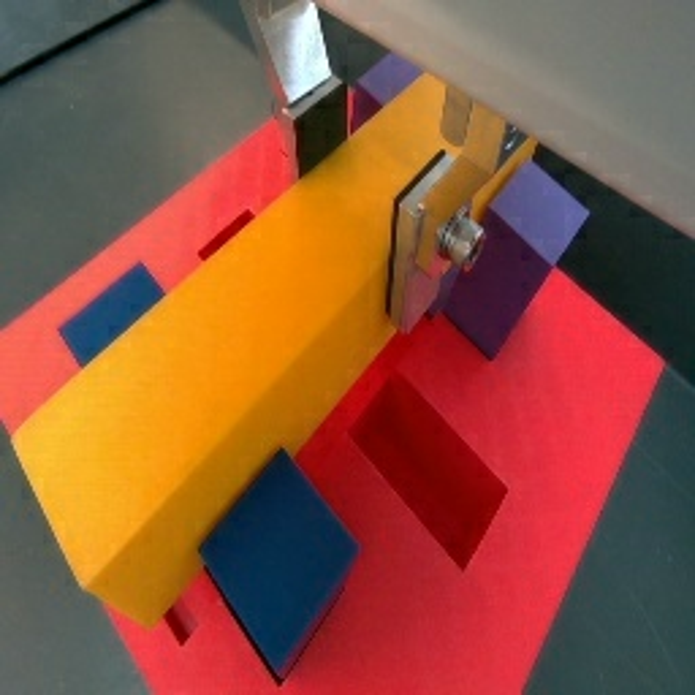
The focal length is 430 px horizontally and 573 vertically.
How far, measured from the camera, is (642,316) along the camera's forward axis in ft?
0.884

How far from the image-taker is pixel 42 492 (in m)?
0.088

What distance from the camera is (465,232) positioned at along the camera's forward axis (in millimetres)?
105

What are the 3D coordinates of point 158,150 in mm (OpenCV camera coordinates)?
(-135, -110, 314)

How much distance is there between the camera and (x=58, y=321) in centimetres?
19.2

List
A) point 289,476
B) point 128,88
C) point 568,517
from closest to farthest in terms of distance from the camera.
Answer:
point 289,476, point 568,517, point 128,88

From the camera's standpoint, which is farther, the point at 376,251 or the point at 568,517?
the point at 568,517

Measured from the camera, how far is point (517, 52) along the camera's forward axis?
0.056 m

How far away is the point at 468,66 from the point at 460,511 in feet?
0.604

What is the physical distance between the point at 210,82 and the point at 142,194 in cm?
10.3

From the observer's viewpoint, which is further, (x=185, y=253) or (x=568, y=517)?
(x=185, y=253)

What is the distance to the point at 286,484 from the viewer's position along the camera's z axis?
11.8 cm

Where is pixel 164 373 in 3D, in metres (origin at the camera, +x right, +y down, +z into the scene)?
(-0.042, 0.005, 0.101)

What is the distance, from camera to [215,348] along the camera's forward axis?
10.5cm

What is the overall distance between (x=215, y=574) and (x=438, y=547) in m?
0.092

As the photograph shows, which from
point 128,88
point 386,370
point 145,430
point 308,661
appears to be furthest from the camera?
point 128,88

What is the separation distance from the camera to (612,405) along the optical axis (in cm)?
19.4

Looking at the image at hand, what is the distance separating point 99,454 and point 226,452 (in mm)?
27

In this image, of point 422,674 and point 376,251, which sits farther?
point 422,674

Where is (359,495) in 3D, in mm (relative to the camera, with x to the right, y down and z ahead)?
(8, 45, 170)

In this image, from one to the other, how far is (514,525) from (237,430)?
0.125 metres

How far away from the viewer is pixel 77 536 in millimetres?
85

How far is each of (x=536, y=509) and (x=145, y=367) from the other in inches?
6.05
